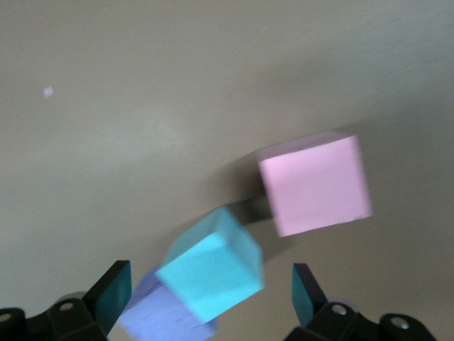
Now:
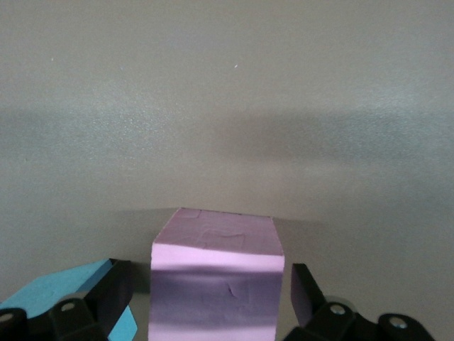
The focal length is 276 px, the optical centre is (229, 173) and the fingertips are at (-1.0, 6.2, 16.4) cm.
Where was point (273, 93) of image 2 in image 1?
[300, 36]
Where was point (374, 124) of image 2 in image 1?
[384, 28]
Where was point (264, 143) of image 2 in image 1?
[305, 76]
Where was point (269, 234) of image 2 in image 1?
[334, 134]
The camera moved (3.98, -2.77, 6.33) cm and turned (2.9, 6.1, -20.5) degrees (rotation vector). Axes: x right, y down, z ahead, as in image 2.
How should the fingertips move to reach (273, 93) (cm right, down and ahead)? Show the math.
Match in image 1: (300, 36)
Lens distortion: small
Without the rotation = (300, 36) rotated by (-2.9, -6.1, 20.5) degrees = (307, 83)
Shift in x = 307 - 273 = 34 px
Pixels from centre = 307 - 229 = 78 px
Depth = (focal length · move right - pixels from centre · move ahead) / shift = (276 · 3.98 - 78 · 6.33) / 34 = (1098.48 - 493.74) / 34 = 604.74 / 34 = 17.8 cm
Right of the camera = (x - centre x) · depth / focal length = (273 - 229) · 17.8 / 276 = 2.8 cm
Down from the camera = (y - centre y) · depth / focal length = (93 - 173) · 17.8 / 276 = -5.2 cm
Offset = (right, down, depth) - fingertips = (2.8, -5.2, 17.8) - (-1.0, 6.2, 16.4) = (3.8, -11.4, 1.4) cm
Would closing now pinch that exact spot? no
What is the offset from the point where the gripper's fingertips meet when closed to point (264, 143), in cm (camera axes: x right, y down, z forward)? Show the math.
Match in image 1: (305, 76)
Lens distortion: small
Without the rotation = (305, 76) rotated by (-2.9, -6.1, 20.5) degrees = (299, 120)
Shift in x = 299 - 264 = 35 px
Pixels from centre = 299 - 229 = 70 px
Depth = (focal length · move right - pixels from centre · move ahead) / shift = (276 · 3.98 - 70 · 6.33) / 35 = (1098.48 - 443.1) / 35 = 655.38 / 35 = 18.7 cm
Right of the camera = (x - centre x) · depth / focal length = (264 - 229) · 18.7 / 276 = 2.4 cm
Down from the camera = (y - centre y) · depth / focal length = (143 - 173) · 18.7 / 276 = -2.0 cm
Offset = (right, down, depth) - fingertips = (2.4, -2.0, 18.7) - (-1.0, 6.2, 16.4) = (3.4, -8.2, 2.3) cm
Would closing now pinch that exact spot? no
